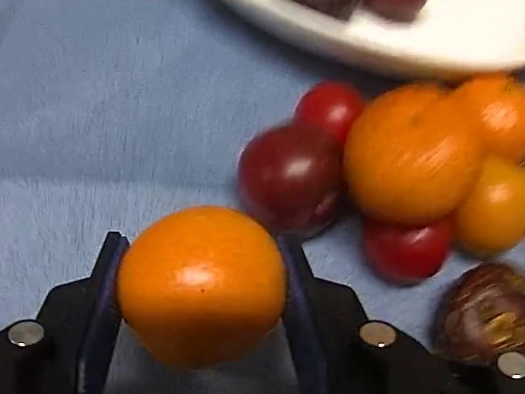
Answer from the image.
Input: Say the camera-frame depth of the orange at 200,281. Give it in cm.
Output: 8.9
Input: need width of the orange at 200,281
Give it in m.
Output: 0.036
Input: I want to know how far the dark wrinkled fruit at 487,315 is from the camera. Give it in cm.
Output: 12.2
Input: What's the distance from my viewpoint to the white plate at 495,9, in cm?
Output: 25.2
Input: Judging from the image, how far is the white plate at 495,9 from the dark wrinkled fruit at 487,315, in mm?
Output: 214
